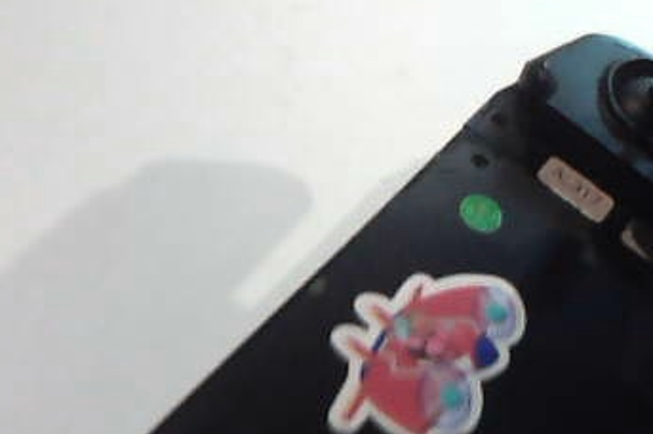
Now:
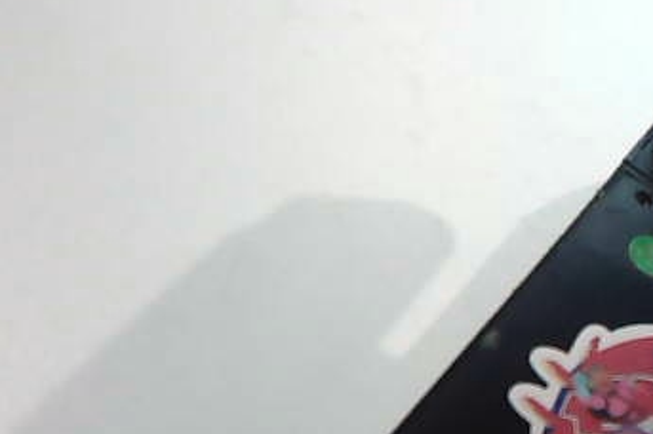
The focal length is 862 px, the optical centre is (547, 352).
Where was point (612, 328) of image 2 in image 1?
[436, 277]
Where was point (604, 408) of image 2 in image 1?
[421, 347]
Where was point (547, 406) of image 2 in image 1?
[367, 345]
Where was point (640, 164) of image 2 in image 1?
[480, 130]
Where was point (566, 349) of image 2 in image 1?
[390, 295]
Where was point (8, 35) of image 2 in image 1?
out of view
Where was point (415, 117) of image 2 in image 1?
[283, 83]
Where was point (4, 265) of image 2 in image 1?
out of view
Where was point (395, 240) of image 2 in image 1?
[255, 198]
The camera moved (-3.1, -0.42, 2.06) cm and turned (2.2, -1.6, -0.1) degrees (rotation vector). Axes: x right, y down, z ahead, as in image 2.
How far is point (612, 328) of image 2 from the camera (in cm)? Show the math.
Same point in image 1: (436, 277)
Lens distortion: small
Corrected for the turn = (436, 277) rotated by (-2.2, 1.6, 0.1) degrees = (461, 310)
Disparity in x = 461 − 612 = -151 px
Pixels from centre = 461 − 547 = -86 px
Depth = (focal length × move right − pixels from centre × move ahead) ÷ disparity = (862 × (-3.1) − (-86) × 2.06) ÷ (-151) = (-2672.2 − (-177.16)) ÷ (-151) = -2495.04 ÷ (-151) = 16.5 cm
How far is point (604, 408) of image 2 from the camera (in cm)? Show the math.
Same point in image 1: (421, 347)
Lens distortion: small
Corrected for the turn = (421, 347) rotated by (-2.2, 1.6, 0.1) degrees = (445, 380)
Disparity in x = 445 − 604 = -159 px
Pixels from centre = 445 − 547 = -102 px
Depth = (focal length × move right − pixels from centre × move ahead) ÷ disparity = (862 × (-3.1) − (-102) × 2.06) ÷ (-159) = (-2672.2 − (-210.12)) ÷ (-159) = -2462.08 ÷ (-159) = 15.5 cm
